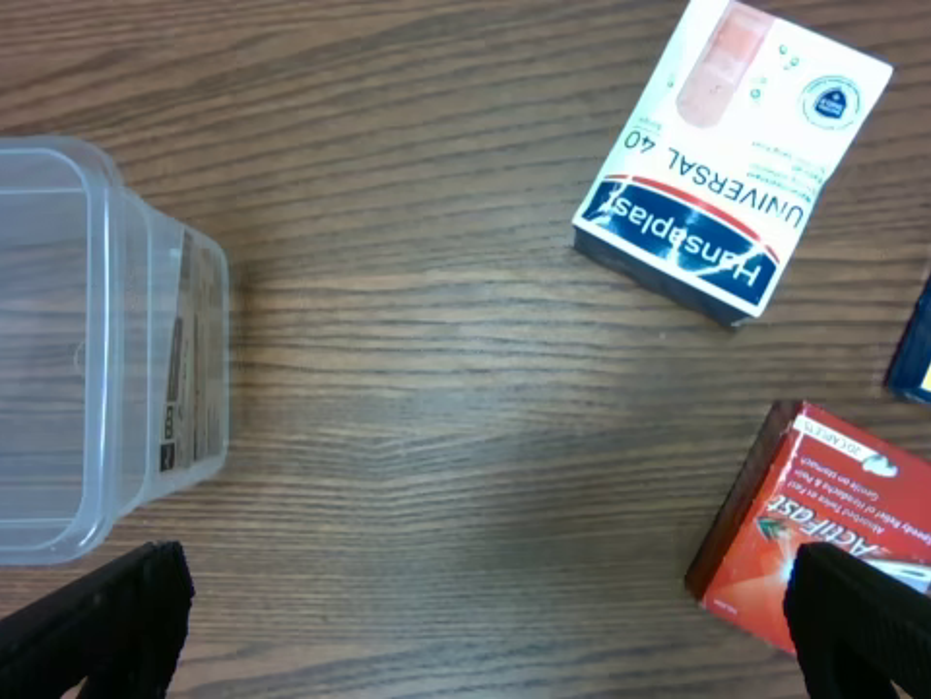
If air were blown at the container at (47,362) from the outside inward toward the photo's middle, which way would the container at (47,362) be pushed, right or left? right
From the viewpoint of someone looking back toward the camera, is the container at (47,362) on their left or right? right
